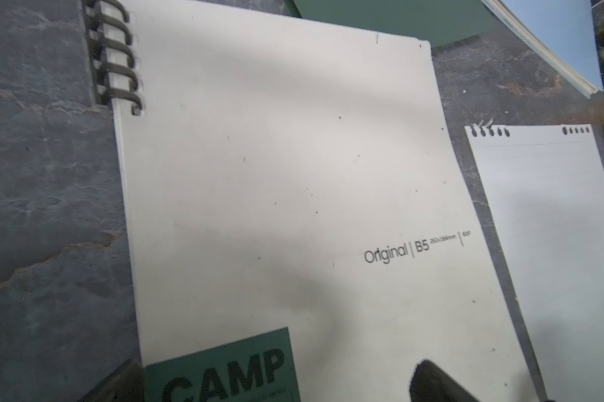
Prompt: What's the left-right and up-down distance between where the gripper is pointing and the green cover seen at (222, 394) in cm? Answer in a sentence.
Response: Centering the claw on the green cover seen at (222, 394) means moving it 2.1 centimetres to the left and 1.6 centimetres down.

Prompt: The cream notebook seen at (308, 248): still ahead of the fingertips after they advance 11 centimetres in the direction they face? (Y/N)
Response: N

Prompt: Please report the up or down distance, in the wrist camera image, between the gripper's pointing line and the cream notebook seen at (308, 248). Report lengths in cm. Answer in a sentence.
Response: The end-effector-frame vertical offset from the gripper line to the cream notebook seen at (308, 248) comes out to 1.4 centimetres up.

